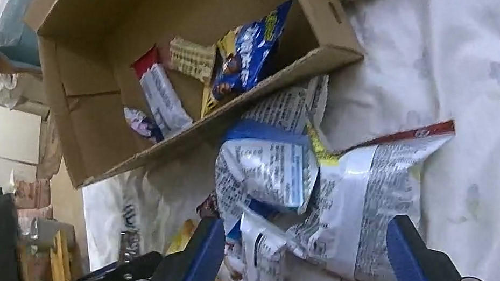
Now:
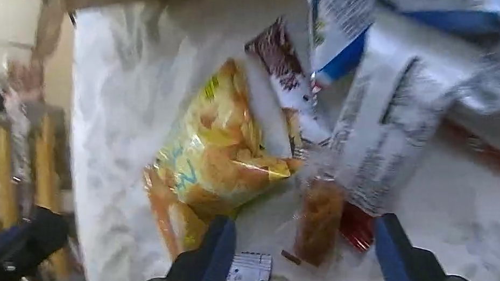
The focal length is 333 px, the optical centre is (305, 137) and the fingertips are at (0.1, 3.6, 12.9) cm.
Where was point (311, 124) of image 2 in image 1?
[237, 261]
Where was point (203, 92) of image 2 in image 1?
[175, 242]
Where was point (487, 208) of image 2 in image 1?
out of view
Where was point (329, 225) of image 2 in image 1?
out of view
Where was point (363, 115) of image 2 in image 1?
[248, 263]
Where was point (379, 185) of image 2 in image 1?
out of view
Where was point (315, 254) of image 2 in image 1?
out of view
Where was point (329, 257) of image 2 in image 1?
out of view
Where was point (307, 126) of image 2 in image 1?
[235, 263]
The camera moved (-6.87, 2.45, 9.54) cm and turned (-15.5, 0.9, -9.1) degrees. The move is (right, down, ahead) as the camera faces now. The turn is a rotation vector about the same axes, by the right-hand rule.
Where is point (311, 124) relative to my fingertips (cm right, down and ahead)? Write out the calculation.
In image 1: (237, 261)
Lens distortion: too large to triangulate
Estimated depth ~ 15.8 cm
Right of the camera = (x - centre x) * depth / focal length = (311 - 305) * 15.8 / 333 = 0.3 cm
Down from the camera = (y - centre y) * depth / focal length = (124 - 137) * 15.8 / 333 = -0.6 cm
From the fingertips = (right, down, depth) - fingertips = (0.3, -0.6, 15.8) - (0.1, 3.6, 12.9) = (0.2, -4.2, 2.9) cm
Is that point where the fingertips would close? no
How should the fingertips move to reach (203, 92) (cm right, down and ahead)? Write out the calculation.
In image 1: (175, 242)
Lens distortion: too large to triangulate
Estimated depth ~ 17.4 cm
Right of the camera ~ -5.5 cm
Down from the camera ~ -2.4 cm
From the fingertips = (right, down, depth) - fingertips = (-5.5, -2.4, 17.4) - (0.1, 3.6, 12.9) = (-5.6, -6.0, 4.5) cm
Is that point where the fingertips would close? no
